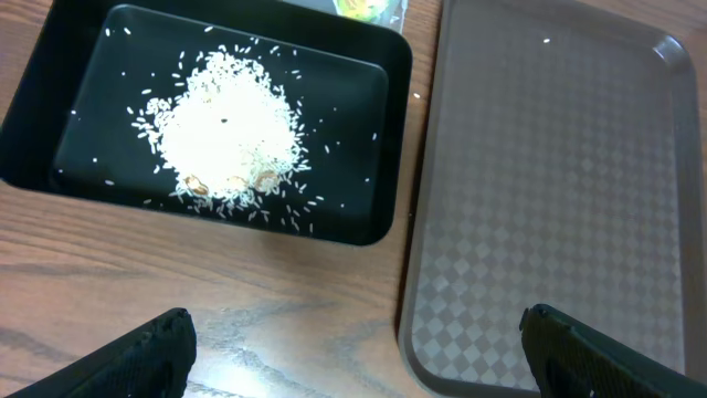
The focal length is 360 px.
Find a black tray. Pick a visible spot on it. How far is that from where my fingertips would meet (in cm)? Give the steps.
Where the fingertips would meet: at (352, 326), depth ≈ 9.5 cm
Black tray: at (365, 226), depth ≈ 30.6 cm
Forward = object depth − fingertip depth = 30.6 − 9.5 = 21.1 cm
Right of the fingertips ≈ 0.8 cm
Down from the fingertips ≈ -1.1 cm
Straight-line distance = √(forward² + right² + down²) = √(21.1² + 0.8² + (-1.1)²) = 21.1 cm
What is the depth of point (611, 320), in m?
0.331
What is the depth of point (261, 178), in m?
0.295
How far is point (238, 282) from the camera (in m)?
0.281
